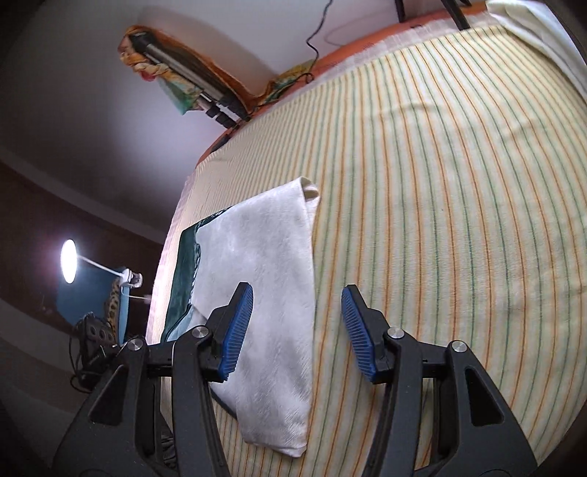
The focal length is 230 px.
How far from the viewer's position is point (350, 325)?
9.5cm

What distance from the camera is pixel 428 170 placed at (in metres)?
0.120

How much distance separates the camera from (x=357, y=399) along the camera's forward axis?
9.8cm

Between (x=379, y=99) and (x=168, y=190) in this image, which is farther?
(x=168, y=190)

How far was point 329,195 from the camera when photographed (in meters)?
0.171

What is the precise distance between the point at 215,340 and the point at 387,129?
0.579 feet

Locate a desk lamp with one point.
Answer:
[69, 260]

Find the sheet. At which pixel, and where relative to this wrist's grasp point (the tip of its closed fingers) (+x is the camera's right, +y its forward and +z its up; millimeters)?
(440,220), offset (78, -23, 44)

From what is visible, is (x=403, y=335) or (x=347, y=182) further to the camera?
(x=347, y=182)

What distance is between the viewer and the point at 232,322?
0.084m

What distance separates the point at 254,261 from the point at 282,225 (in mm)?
37

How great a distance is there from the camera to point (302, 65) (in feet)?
1.064

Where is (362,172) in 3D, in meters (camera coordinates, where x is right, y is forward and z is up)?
(0.049, 0.157, 0.046)

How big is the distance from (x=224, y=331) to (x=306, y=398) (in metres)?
0.082

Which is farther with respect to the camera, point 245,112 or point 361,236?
point 245,112

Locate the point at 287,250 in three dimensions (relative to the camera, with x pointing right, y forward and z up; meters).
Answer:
(-0.006, 0.164, -0.011)

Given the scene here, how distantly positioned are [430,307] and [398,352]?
47 mm

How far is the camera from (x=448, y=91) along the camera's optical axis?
121 mm

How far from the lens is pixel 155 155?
25.97 inches
